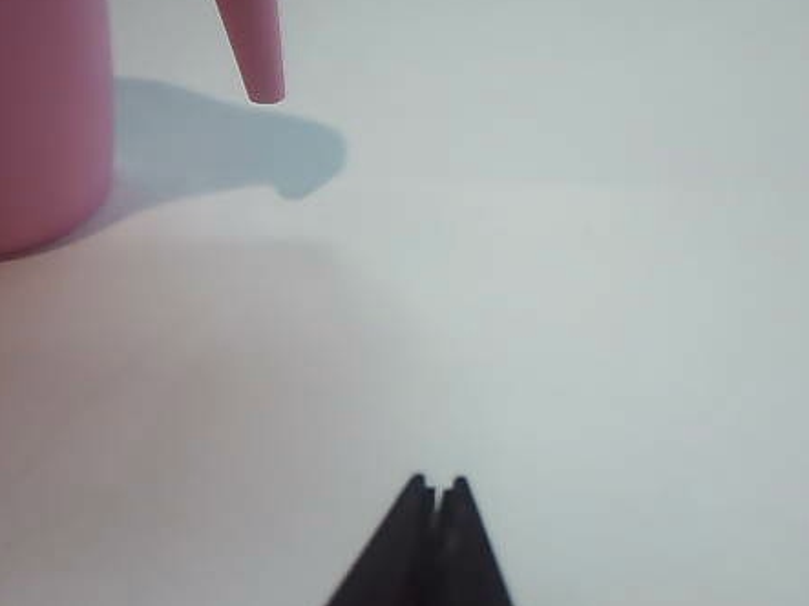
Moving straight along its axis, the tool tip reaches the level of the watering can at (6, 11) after 18 cm.
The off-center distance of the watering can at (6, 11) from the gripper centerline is 15 cm left.
